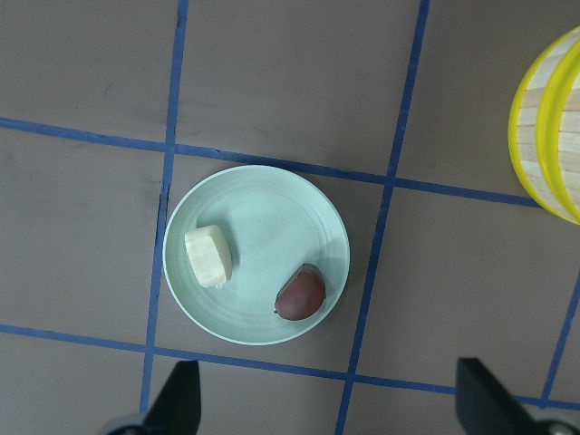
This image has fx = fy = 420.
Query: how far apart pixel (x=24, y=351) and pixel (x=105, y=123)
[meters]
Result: 0.287 meters.
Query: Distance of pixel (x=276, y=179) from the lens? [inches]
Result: 17.4 inches.
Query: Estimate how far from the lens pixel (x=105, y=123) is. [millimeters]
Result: 442 millimeters.
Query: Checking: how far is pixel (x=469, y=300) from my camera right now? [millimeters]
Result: 483 millimeters.
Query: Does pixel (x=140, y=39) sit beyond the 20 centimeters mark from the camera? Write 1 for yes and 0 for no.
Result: 1
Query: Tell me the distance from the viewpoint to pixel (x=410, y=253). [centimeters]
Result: 47.2 centimeters.
